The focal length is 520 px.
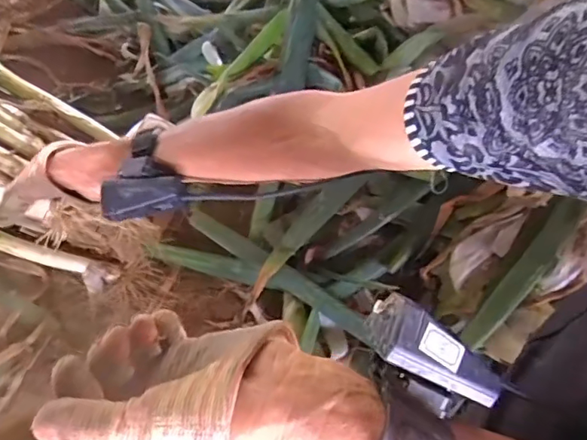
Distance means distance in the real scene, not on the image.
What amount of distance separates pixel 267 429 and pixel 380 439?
52 mm

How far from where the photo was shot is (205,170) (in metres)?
0.432

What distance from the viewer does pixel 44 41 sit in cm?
89.6

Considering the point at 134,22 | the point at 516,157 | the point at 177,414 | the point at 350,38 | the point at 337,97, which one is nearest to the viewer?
the point at 177,414

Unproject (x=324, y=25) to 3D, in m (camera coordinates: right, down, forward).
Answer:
(0.043, -0.274, 0.738)

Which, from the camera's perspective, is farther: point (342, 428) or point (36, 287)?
point (36, 287)

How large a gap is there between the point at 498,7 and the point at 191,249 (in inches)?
20.96

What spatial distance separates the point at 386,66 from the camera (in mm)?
726

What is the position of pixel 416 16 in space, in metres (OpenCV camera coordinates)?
(0.166, -0.275, 0.713)

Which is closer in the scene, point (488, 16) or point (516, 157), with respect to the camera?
point (516, 157)

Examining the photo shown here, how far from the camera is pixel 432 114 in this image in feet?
0.936

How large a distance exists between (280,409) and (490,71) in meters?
0.187

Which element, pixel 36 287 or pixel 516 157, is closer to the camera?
pixel 516 157

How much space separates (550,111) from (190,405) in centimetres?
20.6

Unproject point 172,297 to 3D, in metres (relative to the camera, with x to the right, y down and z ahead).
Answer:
(-0.170, 0.110, 0.725)

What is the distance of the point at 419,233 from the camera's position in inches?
29.73

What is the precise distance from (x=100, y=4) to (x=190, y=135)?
2.188ft

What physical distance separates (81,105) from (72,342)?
1.279 feet

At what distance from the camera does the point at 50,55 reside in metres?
0.891

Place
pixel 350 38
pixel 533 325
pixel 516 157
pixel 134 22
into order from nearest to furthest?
pixel 516 157 → pixel 533 325 → pixel 350 38 → pixel 134 22

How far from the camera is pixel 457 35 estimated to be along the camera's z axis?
2.325 feet

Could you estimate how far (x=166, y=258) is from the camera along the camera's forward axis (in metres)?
0.737

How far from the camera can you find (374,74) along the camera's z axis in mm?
727
